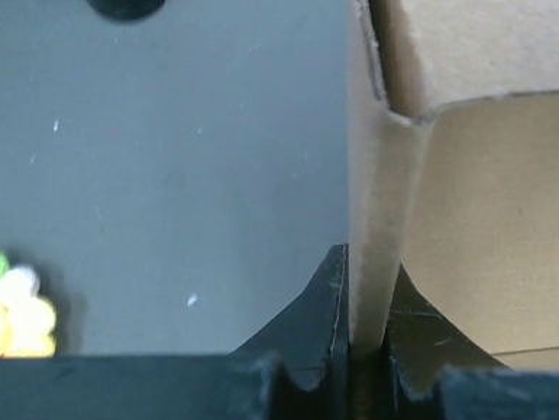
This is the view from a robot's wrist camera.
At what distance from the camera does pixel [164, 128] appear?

27.3 centimetres

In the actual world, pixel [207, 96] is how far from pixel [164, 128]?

2.5 centimetres

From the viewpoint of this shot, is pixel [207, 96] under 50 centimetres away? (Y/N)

Y

